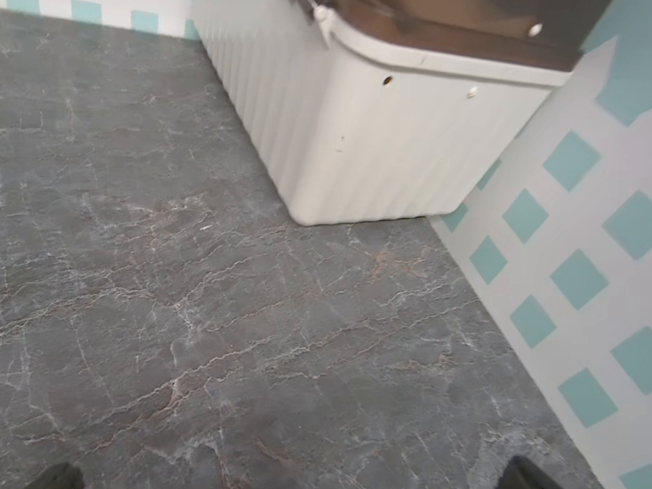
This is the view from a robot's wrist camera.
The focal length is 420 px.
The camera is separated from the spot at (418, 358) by 11 in.
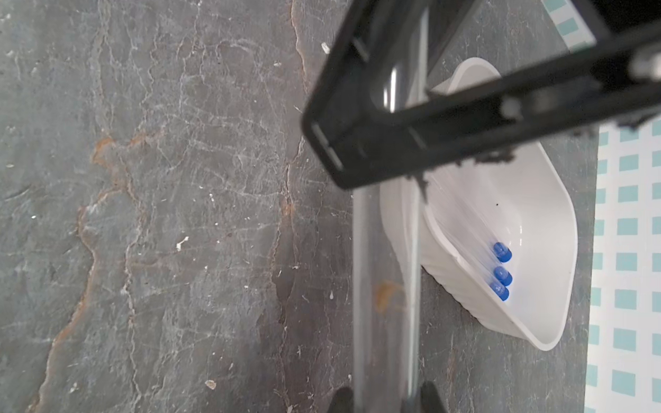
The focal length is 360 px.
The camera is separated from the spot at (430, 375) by 12 in.
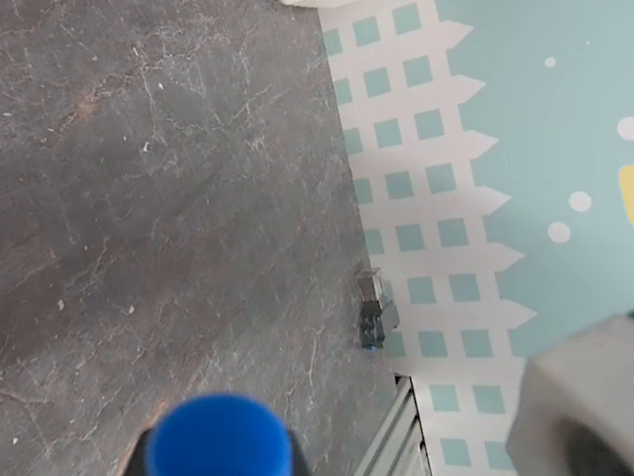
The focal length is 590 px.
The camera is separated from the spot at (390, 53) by 28 in.
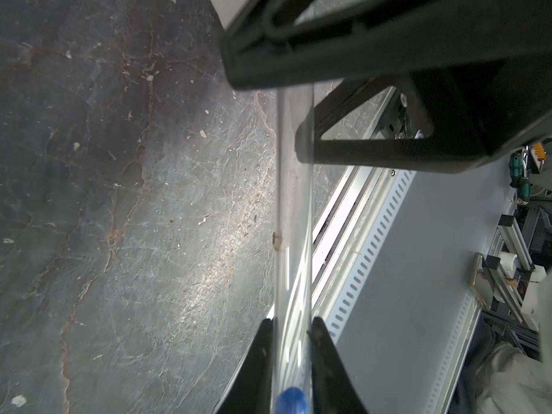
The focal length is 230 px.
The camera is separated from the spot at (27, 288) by 7 in.
